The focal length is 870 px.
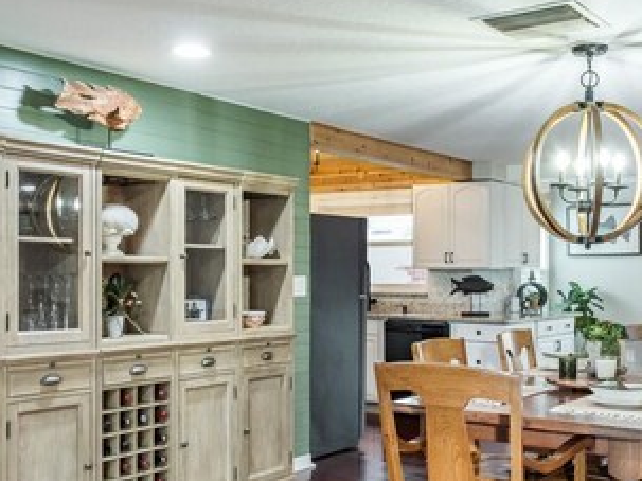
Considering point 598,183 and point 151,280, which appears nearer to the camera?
point 598,183

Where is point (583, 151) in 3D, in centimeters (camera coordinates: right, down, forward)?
(114, -38, 374)

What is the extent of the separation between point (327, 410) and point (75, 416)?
8.43ft

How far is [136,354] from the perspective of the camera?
422 centimetres

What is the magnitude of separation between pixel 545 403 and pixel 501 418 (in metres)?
0.52

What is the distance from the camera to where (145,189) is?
452cm

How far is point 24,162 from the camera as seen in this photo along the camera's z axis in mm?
3743

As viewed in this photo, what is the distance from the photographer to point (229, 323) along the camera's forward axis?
479 cm

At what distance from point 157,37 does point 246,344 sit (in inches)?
70.7

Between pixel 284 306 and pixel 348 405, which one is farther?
pixel 348 405

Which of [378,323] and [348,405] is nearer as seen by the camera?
[348,405]

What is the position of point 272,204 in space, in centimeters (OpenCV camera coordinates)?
(-30, -22, 532)

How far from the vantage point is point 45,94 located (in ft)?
14.1

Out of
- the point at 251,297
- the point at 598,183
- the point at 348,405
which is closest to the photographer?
the point at 598,183

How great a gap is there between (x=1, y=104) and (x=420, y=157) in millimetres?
4013

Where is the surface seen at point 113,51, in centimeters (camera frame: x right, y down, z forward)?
(-99, -89, 420)

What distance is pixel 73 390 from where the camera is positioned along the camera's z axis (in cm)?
390

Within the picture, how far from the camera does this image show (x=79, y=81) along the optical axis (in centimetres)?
438

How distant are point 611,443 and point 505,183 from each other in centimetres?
514

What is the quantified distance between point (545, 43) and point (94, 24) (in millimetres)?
2009

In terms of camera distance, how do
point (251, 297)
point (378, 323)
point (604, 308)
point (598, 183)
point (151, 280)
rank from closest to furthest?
1. point (598, 183)
2. point (151, 280)
3. point (251, 297)
4. point (378, 323)
5. point (604, 308)

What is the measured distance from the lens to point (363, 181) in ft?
28.5

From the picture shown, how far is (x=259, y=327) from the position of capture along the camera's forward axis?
5081 mm
